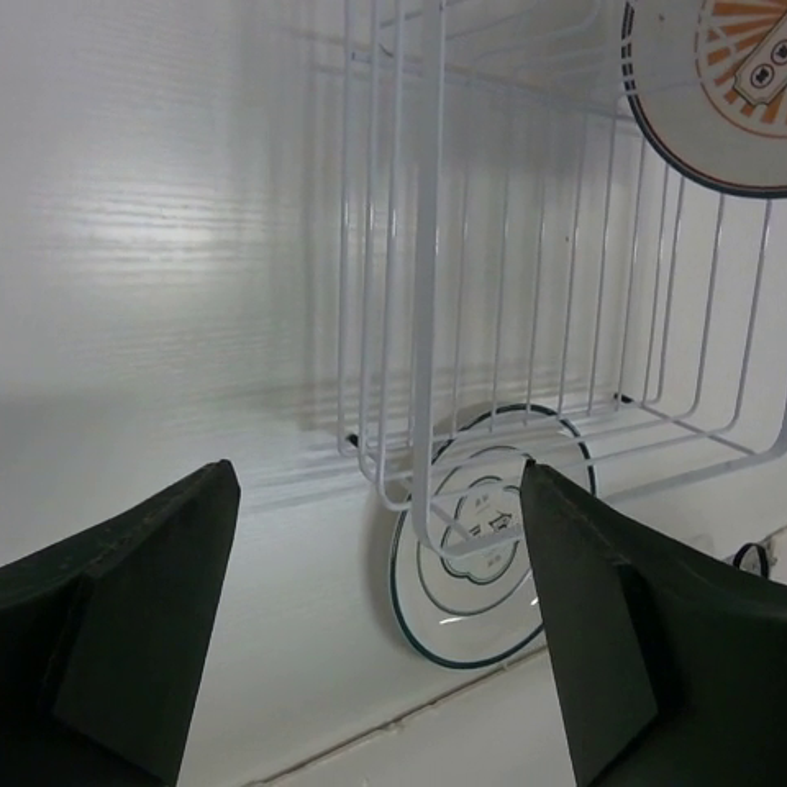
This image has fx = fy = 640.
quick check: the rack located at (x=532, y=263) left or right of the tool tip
right

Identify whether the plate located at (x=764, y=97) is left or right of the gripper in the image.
right

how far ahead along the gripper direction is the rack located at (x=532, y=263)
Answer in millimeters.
247

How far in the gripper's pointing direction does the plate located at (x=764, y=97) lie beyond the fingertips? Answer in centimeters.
25.5

